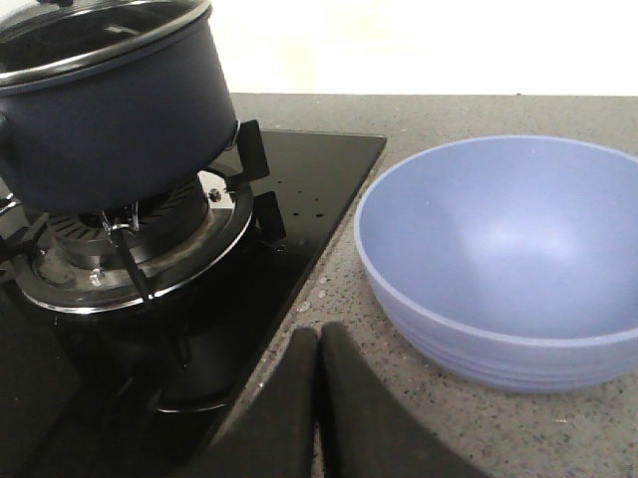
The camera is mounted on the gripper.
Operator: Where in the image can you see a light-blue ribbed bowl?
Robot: (x=508, y=259)
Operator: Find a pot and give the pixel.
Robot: (x=111, y=111)
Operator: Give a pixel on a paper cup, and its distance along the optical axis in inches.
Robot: no paper cup in this image
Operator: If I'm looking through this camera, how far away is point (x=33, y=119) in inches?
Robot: 9.5 inches
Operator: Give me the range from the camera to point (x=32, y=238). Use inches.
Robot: 14.0 inches
